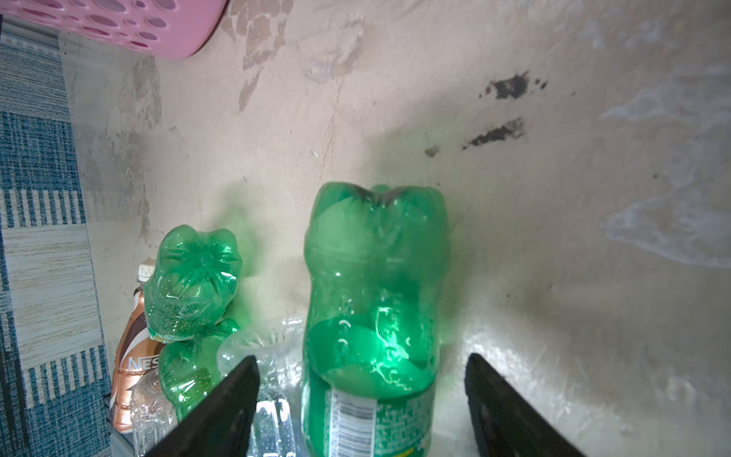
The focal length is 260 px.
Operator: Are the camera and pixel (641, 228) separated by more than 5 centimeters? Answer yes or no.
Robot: yes
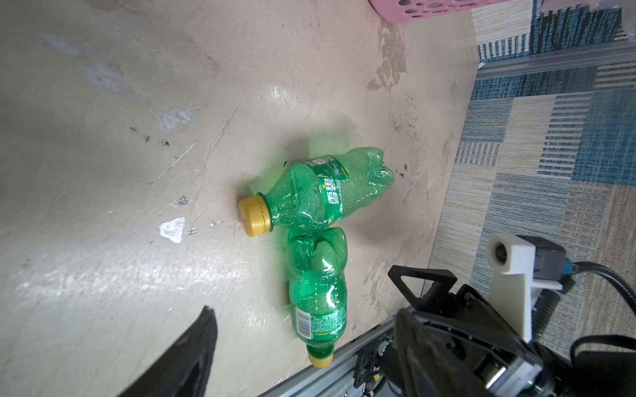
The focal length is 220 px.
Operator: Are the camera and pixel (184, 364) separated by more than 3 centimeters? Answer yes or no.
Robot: yes
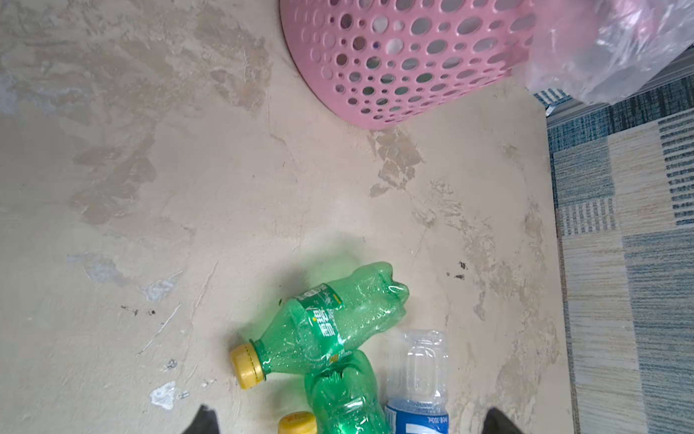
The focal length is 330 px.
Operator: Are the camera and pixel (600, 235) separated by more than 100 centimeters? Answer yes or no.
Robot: no
